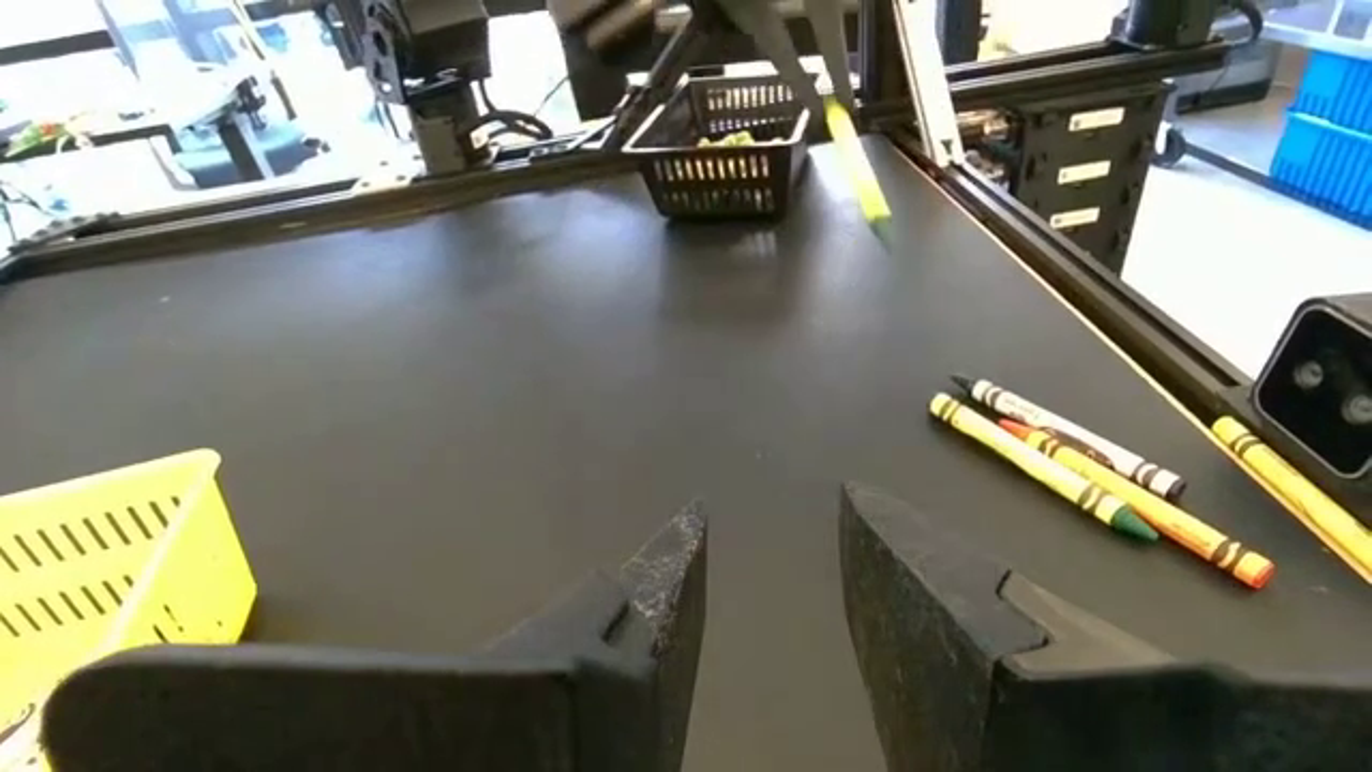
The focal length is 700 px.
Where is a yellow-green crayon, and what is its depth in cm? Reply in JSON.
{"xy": [950, 410], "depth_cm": 26.8}
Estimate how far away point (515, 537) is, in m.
0.258
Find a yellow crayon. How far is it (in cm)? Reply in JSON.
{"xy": [1180, 524], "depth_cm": 21.0}
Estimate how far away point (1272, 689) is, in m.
0.033
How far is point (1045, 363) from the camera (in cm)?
29.7
